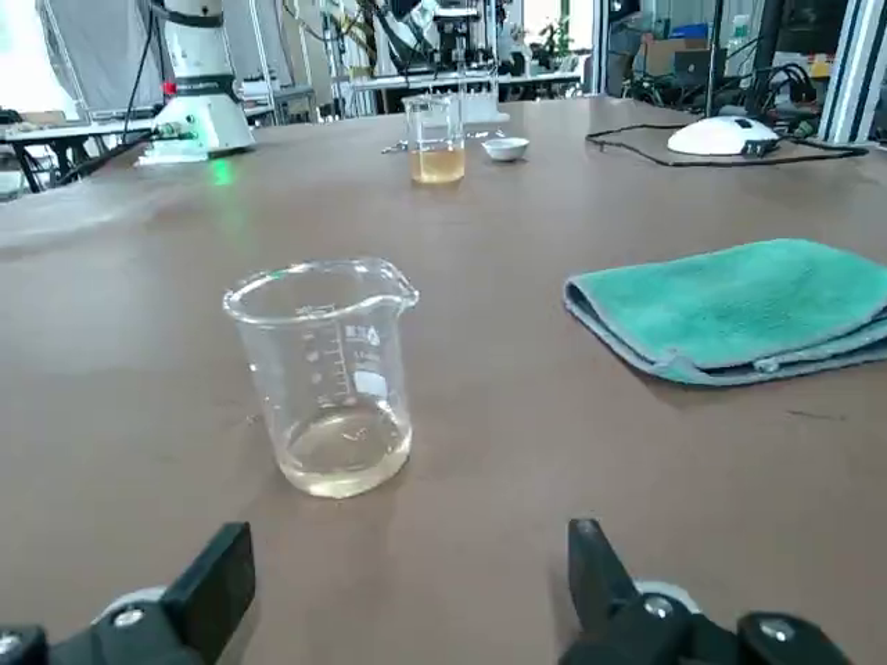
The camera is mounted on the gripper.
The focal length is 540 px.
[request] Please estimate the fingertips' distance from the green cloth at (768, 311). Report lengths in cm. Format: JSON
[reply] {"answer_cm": 21.1}
